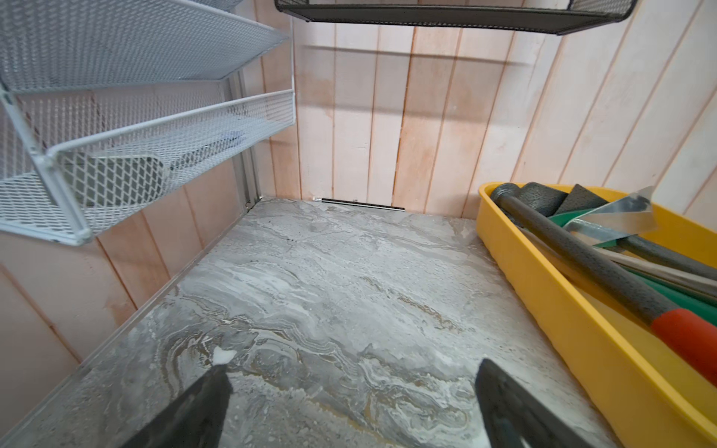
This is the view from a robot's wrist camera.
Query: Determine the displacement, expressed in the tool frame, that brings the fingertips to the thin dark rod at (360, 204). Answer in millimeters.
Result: Right by 17 mm / down by 89 mm / forward by 386 mm
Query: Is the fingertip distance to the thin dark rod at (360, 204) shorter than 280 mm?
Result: No
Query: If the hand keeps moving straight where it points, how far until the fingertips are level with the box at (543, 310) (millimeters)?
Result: 122 mm
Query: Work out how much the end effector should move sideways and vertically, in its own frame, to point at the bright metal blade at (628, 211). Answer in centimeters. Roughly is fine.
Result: Right by 37 cm / down by 4 cm
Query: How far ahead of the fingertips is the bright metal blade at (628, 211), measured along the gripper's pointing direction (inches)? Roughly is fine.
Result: 10 in
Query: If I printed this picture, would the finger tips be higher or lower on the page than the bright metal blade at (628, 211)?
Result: Lower
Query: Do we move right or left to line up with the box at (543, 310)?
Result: Right
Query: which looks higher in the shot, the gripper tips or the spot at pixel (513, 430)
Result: The gripper tips
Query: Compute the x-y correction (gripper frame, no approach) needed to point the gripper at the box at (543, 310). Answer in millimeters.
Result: Right by 188 mm / down by 88 mm
